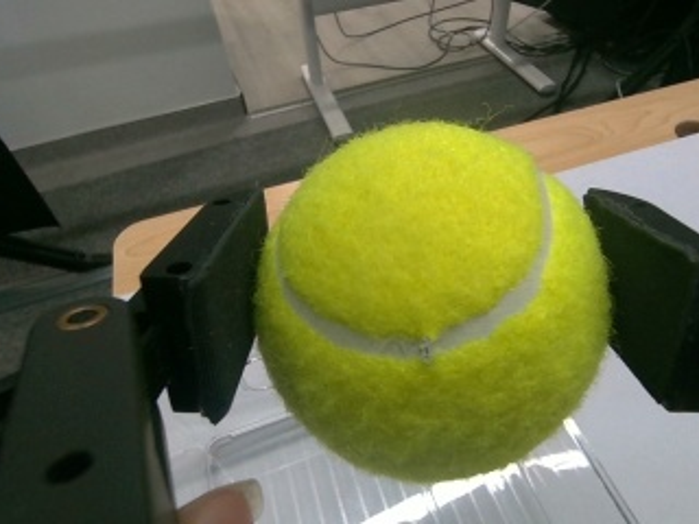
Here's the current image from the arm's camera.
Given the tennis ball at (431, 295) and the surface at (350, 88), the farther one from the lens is the surface at (350, 88).
